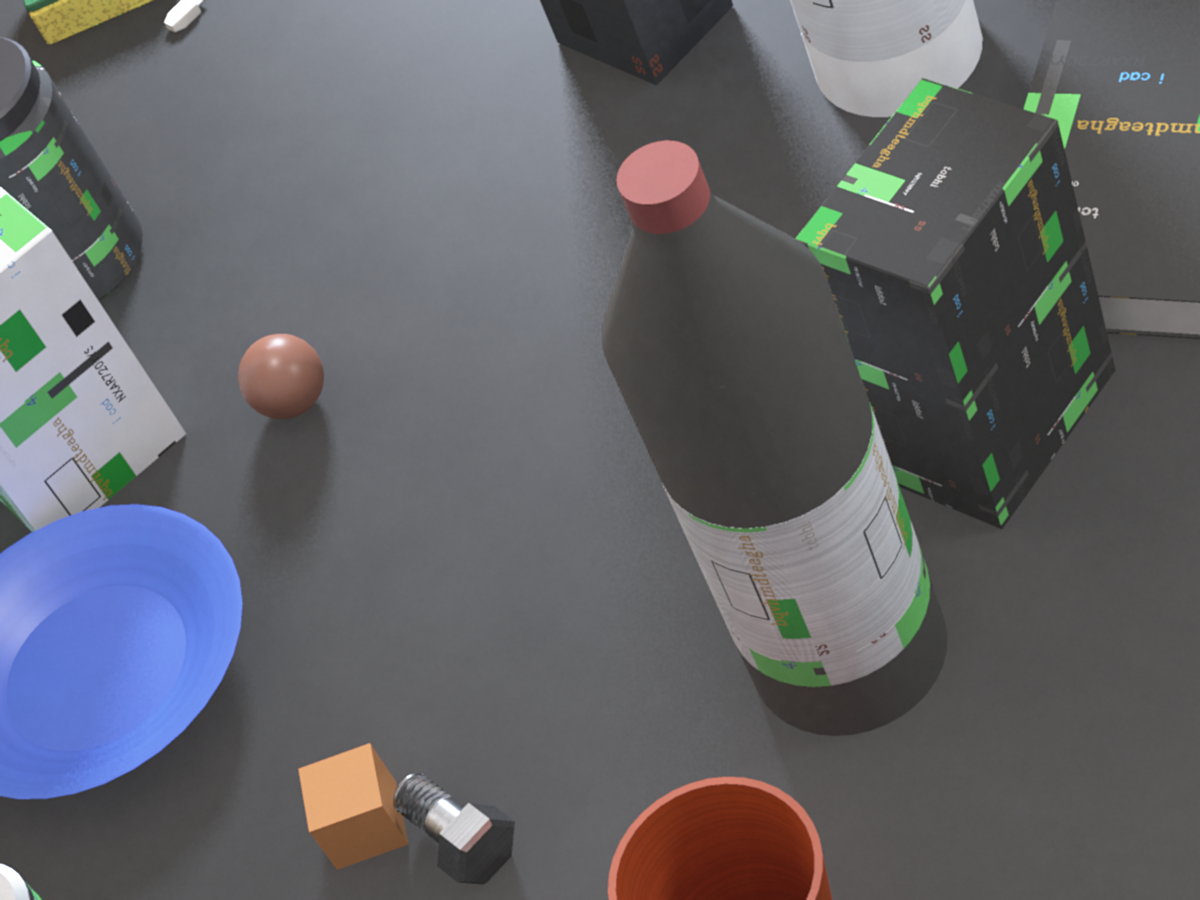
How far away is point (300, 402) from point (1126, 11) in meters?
0.45

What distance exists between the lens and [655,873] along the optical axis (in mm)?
1061

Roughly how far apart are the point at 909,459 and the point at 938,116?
0.16m

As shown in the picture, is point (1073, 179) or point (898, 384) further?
point (1073, 179)

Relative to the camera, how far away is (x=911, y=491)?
48.66 inches

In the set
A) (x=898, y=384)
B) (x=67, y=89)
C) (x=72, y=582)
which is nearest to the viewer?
(x=898, y=384)

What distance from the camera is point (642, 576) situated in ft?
4.11

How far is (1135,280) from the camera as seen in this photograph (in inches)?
48.76

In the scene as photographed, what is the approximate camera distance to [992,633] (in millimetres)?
1179

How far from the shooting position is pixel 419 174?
4.790 feet

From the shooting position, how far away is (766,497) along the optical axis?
1.04 meters

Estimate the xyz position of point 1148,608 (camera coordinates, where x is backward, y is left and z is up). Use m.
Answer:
(-1.164, -0.234, -0.068)

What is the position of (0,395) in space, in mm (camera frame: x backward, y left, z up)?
(-1302, 286, 26)

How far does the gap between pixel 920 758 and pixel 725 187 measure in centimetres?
36.1

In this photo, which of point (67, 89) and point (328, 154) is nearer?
point (328, 154)

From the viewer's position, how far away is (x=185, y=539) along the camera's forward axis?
4.342 feet

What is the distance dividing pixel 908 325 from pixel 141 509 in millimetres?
423
